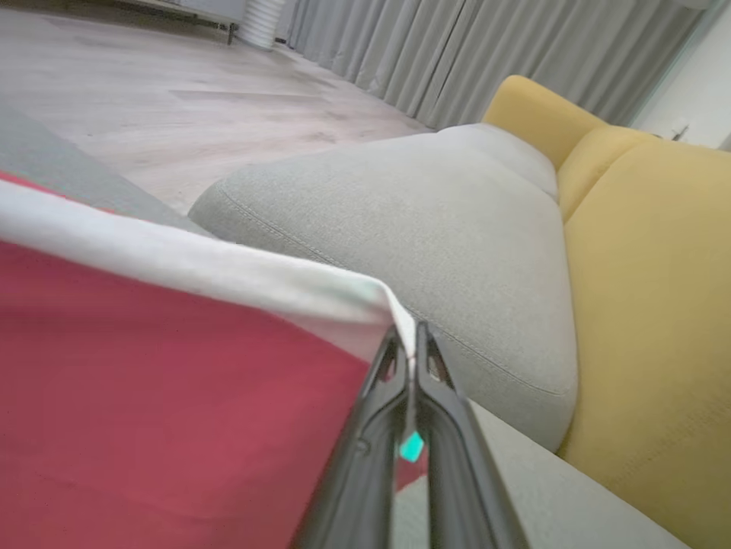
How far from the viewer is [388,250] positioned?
0.487 m

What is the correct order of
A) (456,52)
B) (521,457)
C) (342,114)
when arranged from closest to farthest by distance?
(521,457)
(342,114)
(456,52)

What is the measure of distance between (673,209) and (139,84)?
1.835 meters

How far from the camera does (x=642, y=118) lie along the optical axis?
2.441 metres

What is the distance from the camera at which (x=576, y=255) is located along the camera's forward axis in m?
0.891

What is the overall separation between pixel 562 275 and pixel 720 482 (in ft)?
1.444

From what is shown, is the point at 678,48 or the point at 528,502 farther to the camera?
the point at 678,48

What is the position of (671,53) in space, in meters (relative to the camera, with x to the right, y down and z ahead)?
(2.183, -1.594, 2.526)

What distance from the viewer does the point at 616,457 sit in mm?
368

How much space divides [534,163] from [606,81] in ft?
5.864

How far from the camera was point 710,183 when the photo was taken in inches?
20.44

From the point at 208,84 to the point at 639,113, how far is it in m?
2.837

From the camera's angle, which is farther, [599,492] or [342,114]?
[342,114]

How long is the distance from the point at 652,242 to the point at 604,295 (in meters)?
0.109

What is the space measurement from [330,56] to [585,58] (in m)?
2.124

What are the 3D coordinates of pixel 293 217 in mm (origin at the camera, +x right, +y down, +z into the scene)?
(-87, -69, 485)

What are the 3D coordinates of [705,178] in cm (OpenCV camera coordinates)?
(53.9, -15.5, 54.4)

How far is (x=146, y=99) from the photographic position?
59.23 inches

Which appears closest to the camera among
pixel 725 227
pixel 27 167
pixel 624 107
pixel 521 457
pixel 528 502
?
pixel 528 502

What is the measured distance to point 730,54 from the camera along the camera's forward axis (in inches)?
61.24

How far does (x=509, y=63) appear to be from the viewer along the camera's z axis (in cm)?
298.3

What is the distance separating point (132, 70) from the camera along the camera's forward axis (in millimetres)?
1681

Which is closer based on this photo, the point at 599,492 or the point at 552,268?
the point at 599,492
